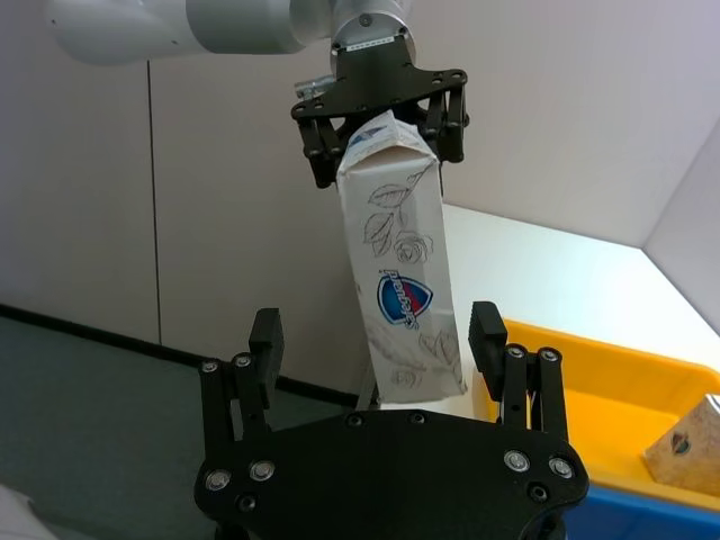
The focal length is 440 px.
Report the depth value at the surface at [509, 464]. Depth: 106 mm.
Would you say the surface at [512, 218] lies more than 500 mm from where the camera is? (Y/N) Y
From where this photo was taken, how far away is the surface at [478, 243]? It's about 814 mm away.
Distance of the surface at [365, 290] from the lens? I'd say 172 mm.
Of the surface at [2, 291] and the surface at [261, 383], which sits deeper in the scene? The surface at [2, 291] is further.
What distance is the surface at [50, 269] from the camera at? 1176 mm.
